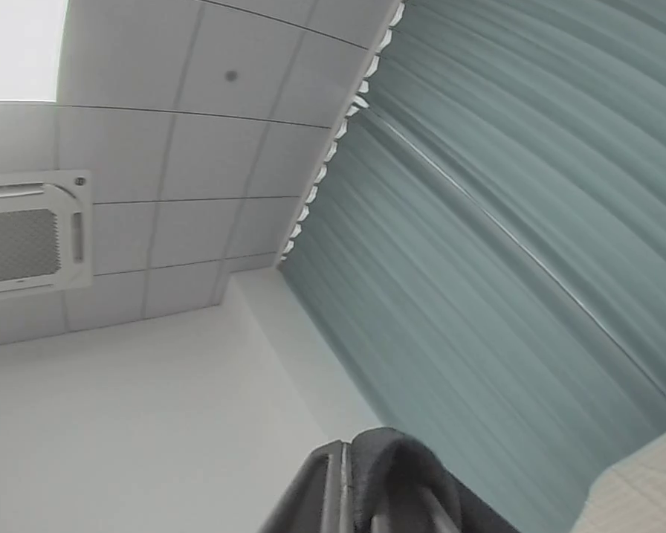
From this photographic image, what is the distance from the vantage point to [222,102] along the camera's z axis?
2034 mm

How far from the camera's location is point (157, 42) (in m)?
1.577

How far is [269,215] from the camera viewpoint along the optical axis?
2969 millimetres

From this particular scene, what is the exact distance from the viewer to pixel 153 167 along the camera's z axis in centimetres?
207.9

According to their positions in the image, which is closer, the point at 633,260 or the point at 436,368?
the point at 633,260

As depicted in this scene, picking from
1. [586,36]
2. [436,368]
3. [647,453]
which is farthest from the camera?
[436,368]

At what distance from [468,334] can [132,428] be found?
225.1 centimetres

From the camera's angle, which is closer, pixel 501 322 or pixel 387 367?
pixel 501 322

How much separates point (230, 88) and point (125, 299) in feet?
5.717

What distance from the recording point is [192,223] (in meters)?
2.568

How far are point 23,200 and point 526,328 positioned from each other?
2.720m

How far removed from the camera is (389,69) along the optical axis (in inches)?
88.63

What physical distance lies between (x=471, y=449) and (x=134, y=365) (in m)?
2.403

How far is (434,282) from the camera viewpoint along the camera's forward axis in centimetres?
224.2

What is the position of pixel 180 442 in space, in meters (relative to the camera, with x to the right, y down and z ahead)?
(-1.037, 1.199, 2.406)

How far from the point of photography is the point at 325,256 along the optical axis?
9.739 ft

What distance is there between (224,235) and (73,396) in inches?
62.54

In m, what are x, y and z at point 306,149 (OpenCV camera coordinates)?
(-0.191, -0.830, 2.675)

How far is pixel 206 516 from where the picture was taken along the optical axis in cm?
212.5

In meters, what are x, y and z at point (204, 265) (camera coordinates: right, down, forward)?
(-1.010, -0.006, 2.942)

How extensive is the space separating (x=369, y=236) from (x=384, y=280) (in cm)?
31.2

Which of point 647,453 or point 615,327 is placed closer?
point 647,453

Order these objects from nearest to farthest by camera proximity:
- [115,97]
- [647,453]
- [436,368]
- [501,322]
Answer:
1. [647,453]
2. [115,97]
3. [501,322]
4. [436,368]
